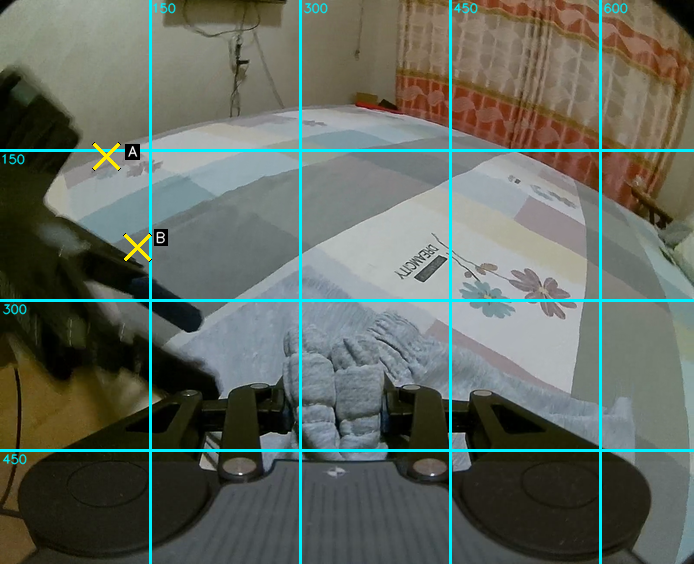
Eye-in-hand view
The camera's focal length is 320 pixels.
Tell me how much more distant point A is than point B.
The gap is 32.0 cm.
